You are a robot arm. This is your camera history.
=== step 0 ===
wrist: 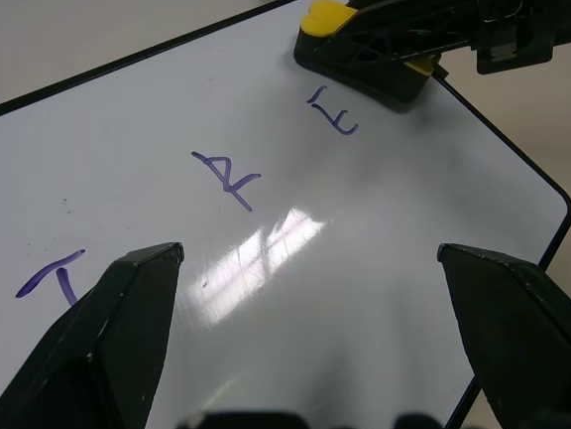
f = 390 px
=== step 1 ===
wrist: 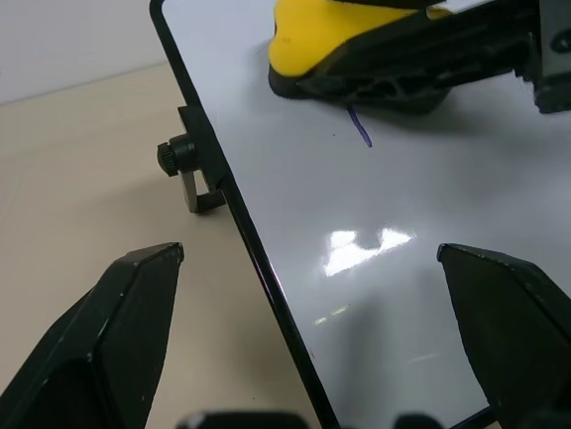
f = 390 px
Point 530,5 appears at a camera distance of 0.113 m.
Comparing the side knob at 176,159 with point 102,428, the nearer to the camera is point 102,428.
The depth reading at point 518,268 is 0.077 m.
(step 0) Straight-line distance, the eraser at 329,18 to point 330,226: 0.104 m.
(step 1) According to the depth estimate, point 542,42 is 0.112 m from the camera.
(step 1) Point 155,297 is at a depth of 0.083 m.
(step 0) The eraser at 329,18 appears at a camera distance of 0.190 m.
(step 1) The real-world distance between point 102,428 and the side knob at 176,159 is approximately 0.088 m.
